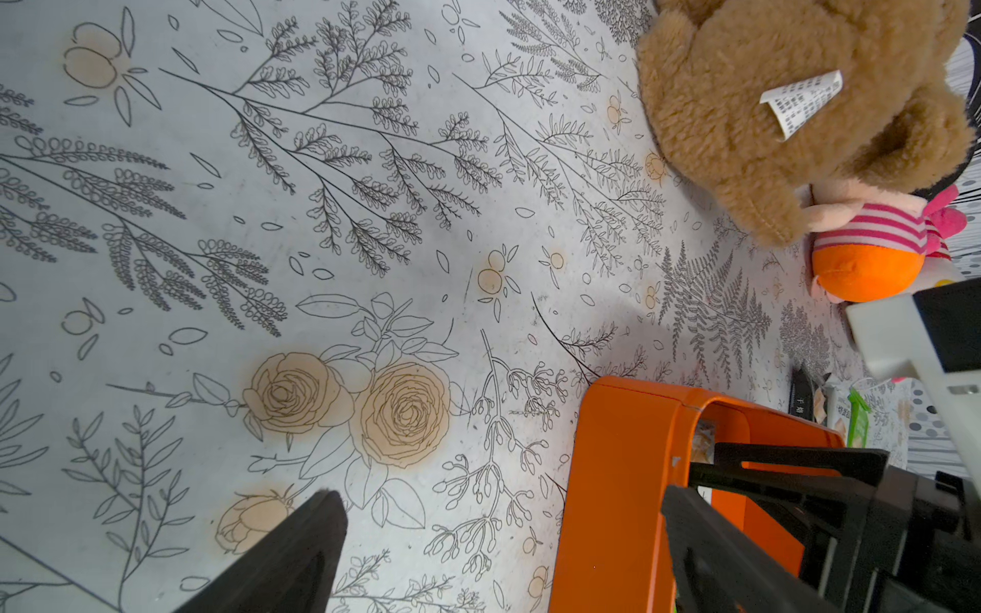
how much do we shift the wrist sideways to center the fingers on the brown teddy bear
Give it in centimeters. Digits only. Use signs: + is right.
Answer: +17.7
To aim the TCP right at the brown teddy bear, is that up or down in the image?
Answer: up
Teleop check — nudging the hand 20 centimeters forward, would it still be short of the brown teddy bear?
Answer: no
